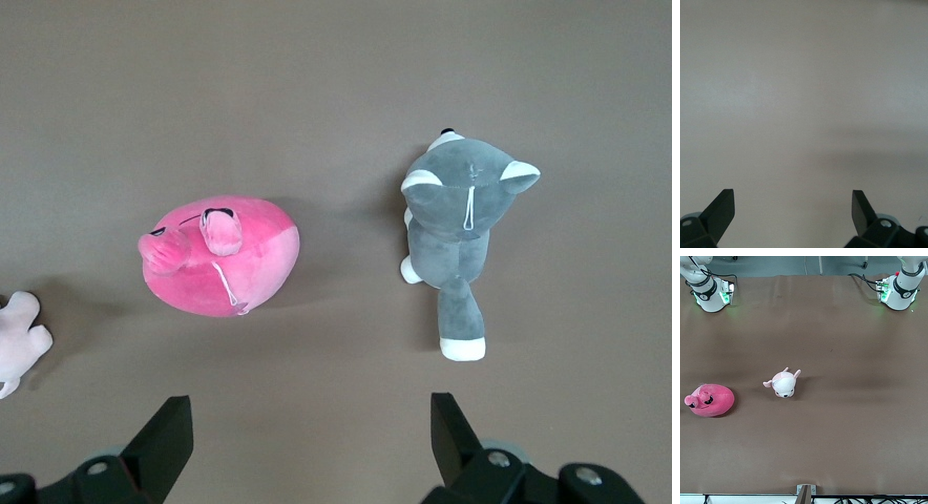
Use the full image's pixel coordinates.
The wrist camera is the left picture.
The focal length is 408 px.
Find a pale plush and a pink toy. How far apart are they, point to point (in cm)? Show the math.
Pale plush: at (19, 342), depth ≈ 54.5 cm
Pink toy: at (222, 254), depth ≈ 39.9 cm
Gap across the image ≈ 34.0 cm
Depth gap = 54.5 - 39.9 = 14.6 cm
Total distance = √(gap across the image² + depth gap²) = √(34.0² + 14.6²) = 37.0 cm
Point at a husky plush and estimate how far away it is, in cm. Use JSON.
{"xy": [459, 228], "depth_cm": 43.7}
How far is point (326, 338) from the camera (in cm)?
58.8
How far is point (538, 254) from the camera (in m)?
0.570
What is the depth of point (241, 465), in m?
0.609
